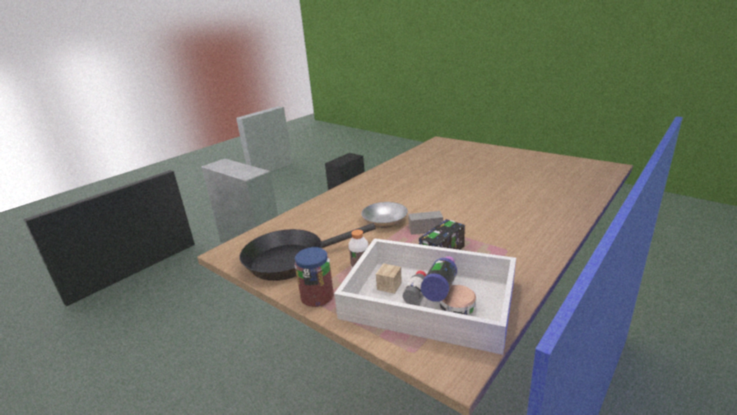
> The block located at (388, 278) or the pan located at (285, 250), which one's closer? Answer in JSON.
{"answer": "block"}
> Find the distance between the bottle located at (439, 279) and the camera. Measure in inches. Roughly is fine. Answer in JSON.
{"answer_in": 37}
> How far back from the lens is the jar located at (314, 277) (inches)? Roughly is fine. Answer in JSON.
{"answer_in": 40}
